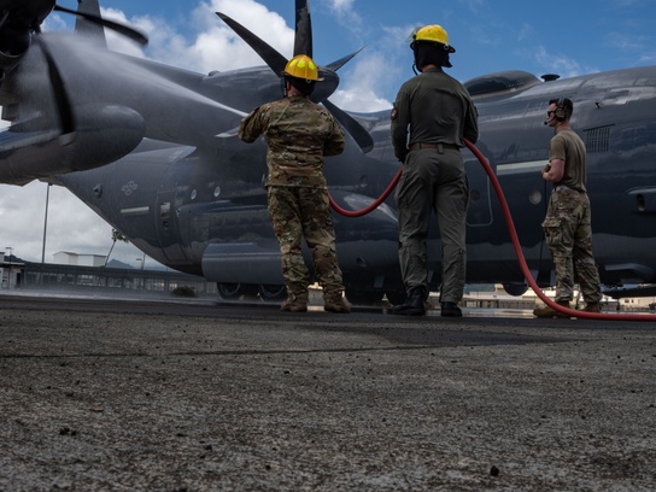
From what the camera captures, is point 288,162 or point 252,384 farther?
point 288,162

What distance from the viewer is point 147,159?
13913 mm

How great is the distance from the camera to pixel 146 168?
45.2 feet

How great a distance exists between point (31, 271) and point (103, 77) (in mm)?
19766

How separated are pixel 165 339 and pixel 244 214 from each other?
8692 mm

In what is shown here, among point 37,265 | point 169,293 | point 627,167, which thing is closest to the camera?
point 627,167

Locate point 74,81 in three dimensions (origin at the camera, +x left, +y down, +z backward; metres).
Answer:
(3.10, -2.02, -9.77)

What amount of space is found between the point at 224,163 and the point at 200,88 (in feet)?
4.62

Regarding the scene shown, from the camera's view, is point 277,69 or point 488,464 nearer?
point 488,464

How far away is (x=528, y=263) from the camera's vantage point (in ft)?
30.2

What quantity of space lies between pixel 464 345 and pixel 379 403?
5.42 feet

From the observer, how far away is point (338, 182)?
10.6 meters

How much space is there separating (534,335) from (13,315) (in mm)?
2584

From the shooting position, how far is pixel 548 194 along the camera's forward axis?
8.64 meters

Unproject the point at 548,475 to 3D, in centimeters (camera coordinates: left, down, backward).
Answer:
(-27, 28, -99)

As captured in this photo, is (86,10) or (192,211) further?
(86,10)

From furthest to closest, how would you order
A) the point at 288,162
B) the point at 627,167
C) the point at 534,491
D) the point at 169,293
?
the point at 169,293 > the point at 627,167 > the point at 288,162 > the point at 534,491

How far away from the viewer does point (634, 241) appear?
8.31 m

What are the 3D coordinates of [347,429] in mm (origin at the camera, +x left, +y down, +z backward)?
(-32, 291, -1276)

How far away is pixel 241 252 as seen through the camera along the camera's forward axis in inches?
450

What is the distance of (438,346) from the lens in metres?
3.10

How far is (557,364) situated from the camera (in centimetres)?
243

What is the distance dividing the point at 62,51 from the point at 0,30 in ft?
2.36
